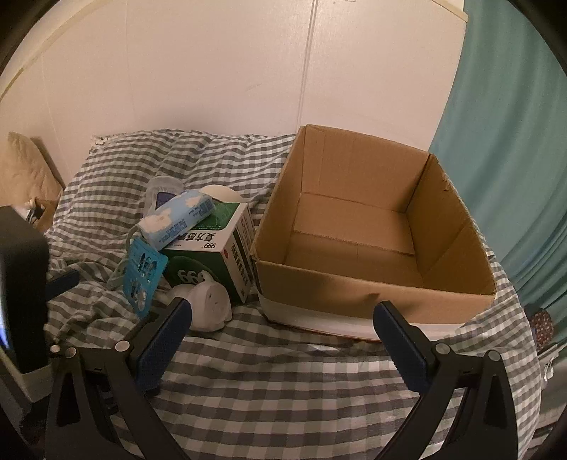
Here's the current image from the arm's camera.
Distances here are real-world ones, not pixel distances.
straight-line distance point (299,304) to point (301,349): 48 mm
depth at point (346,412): 106 mm
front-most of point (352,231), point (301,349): point (301,349)
